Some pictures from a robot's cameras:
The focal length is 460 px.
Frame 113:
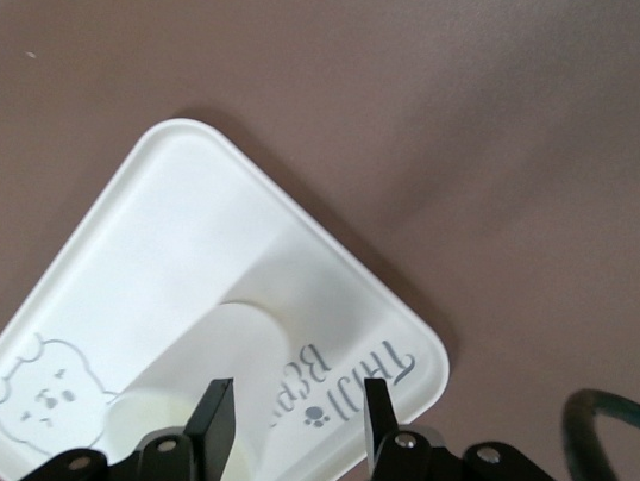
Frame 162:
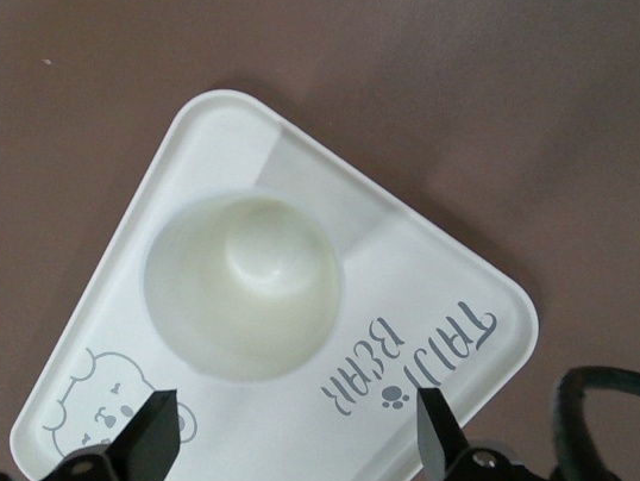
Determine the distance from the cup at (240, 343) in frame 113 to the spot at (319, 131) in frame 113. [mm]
Around 119 millimetres.
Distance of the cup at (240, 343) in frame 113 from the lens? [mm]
Around 244 millimetres.
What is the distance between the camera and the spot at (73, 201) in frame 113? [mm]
Around 282 millimetres.
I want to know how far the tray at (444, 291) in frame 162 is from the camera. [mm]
Around 241 millimetres.
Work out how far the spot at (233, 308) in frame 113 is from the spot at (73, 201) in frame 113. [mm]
Around 119 millimetres.
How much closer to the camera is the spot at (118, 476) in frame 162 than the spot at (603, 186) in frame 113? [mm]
111 millimetres.
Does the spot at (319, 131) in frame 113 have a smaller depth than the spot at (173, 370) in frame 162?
Yep.
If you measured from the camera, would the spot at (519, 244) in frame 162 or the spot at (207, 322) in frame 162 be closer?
The spot at (519, 244) in frame 162.
